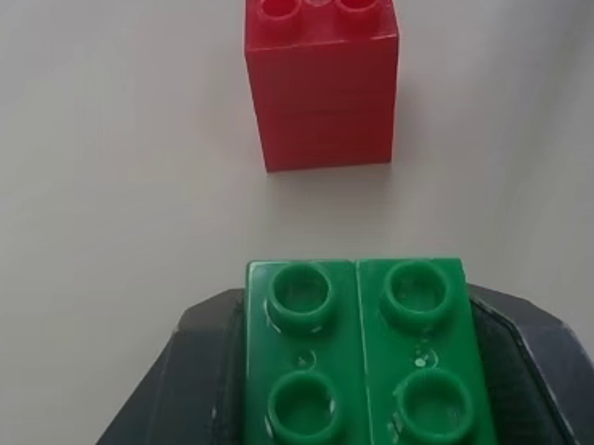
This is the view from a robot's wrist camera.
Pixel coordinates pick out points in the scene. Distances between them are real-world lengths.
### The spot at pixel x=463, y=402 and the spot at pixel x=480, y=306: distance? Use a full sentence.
The straight-line distance between the spot at pixel x=463, y=402 and the spot at pixel x=480, y=306 is 0.016 m.

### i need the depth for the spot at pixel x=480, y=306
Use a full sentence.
The depth at the spot at pixel x=480, y=306 is 0.085 m.

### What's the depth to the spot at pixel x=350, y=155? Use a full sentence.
The camera is separated from the spot at pixel x=350, y=155 by 0.158 m.

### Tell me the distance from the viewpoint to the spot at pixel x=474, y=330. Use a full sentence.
The distance from the camera to the spot at pixel x=474, y=330 is 0.082 m.

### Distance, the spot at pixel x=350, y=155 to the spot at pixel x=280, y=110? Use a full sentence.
The segment joining the spot at pixel x=350, y=155 and the spot at pixel x=280, y=110 has a length of 0.022 m.

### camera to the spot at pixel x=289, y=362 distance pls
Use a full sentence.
From where the picture was taken, the spot at pixel x=289, y=362 is about 0.081 m away.

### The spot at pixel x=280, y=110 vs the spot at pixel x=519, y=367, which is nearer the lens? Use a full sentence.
Of the two, the spot at pixel x=280, y=110 and the spot at pixel x=519, y=367, the one nearest the camera is the spot at pixel x=519, y=367.

